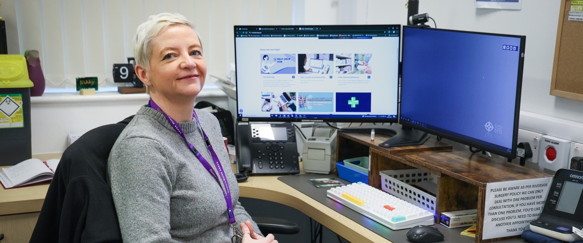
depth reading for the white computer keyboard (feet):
7.2
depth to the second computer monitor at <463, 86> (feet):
7.1
